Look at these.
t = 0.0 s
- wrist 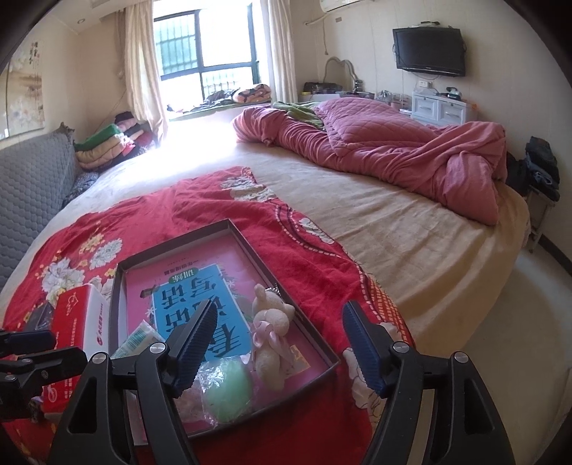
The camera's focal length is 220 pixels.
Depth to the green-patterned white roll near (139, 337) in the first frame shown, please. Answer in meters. 0.172 m
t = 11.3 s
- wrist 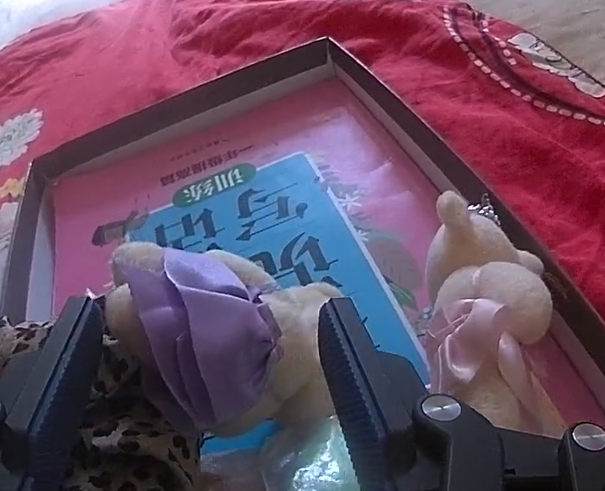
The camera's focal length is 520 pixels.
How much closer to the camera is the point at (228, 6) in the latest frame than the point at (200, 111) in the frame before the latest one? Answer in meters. 1.919 m
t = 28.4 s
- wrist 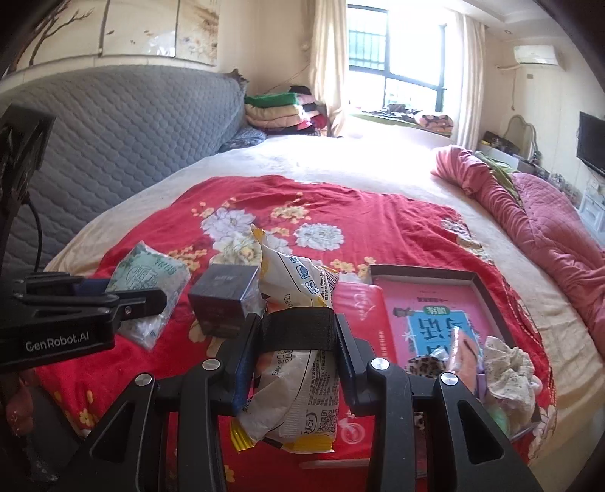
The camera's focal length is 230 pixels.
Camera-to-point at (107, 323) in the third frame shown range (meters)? 0.075 m
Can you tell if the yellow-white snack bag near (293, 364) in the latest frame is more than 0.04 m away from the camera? Yes
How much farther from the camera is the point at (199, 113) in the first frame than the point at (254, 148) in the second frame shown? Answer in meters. 2.054 m
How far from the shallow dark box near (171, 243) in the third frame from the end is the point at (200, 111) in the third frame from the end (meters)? 2.805 m
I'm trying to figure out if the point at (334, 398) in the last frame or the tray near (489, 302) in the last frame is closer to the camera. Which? The point at (334, 398) in the last frame
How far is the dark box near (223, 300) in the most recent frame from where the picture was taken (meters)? 0.252 m
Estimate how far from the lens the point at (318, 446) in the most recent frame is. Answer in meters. 0.081 m
